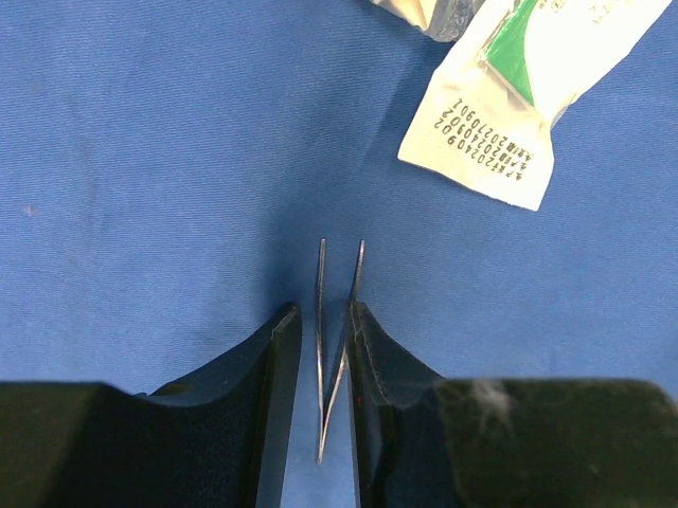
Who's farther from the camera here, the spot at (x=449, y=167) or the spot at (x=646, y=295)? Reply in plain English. When the spot at (x=449, y=167) and the spot at (x=646, y=295) are compared by camera distance, the farther is the spot at (x=646, y=295).
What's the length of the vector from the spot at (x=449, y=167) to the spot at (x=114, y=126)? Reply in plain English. In the real scene, the spot at (x=449, y=167) and the spot at (x=114, y=126) are separated by 10.4 centimeters, point to point.
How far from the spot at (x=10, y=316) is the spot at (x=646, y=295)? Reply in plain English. Straight-line distance, the spot at (x=646, y=295) to the spot at (x=10, y=316): 23.7 centimeters.
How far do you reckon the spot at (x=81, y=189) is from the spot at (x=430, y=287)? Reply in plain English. The spot at (x=430, y=287) lies at a distance from the spot at (x=81, y=189) of about 12.3 centimeters.
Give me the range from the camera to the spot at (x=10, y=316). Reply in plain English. The distance between the camera and the spot at (x=10, y=316) comes out to 15.1 centimeters.
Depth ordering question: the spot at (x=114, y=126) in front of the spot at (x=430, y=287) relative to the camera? yep
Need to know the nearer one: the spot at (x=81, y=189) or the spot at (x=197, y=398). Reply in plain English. In the comparison between the spot at (x=81, y=189) and the spot at (x=197, y=398), the closer to the camera is the spot at (x=197, y=398).
